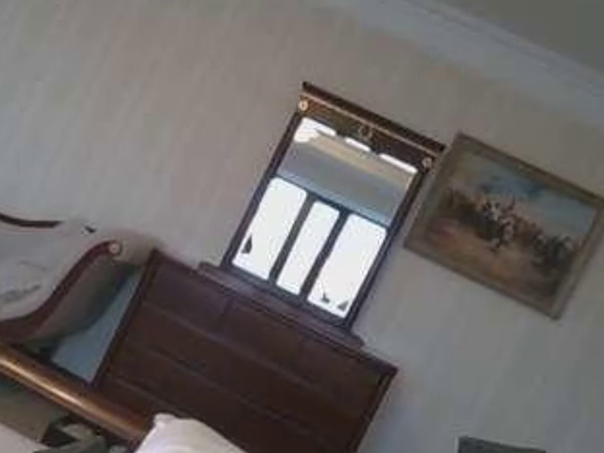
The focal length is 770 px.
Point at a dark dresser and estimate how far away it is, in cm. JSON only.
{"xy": [208, 349], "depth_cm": 329.9}
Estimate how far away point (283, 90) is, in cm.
373.5
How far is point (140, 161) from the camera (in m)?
3.808
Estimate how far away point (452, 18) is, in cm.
361.7
